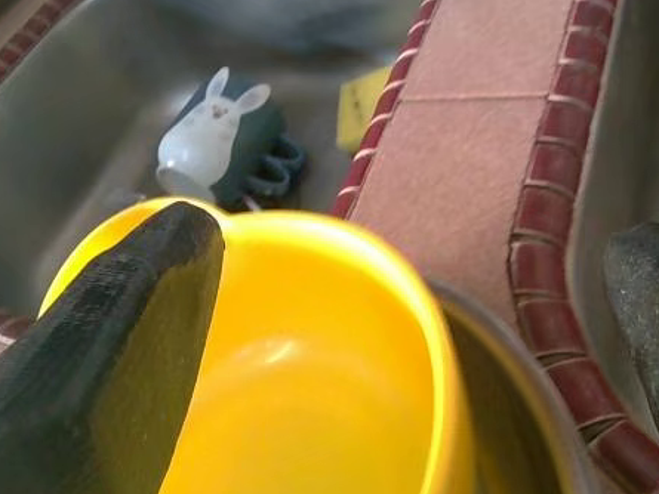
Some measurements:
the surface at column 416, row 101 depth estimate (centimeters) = 24
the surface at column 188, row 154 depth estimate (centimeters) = 46
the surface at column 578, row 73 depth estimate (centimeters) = 22
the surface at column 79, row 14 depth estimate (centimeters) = 54
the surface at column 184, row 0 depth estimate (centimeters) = 52
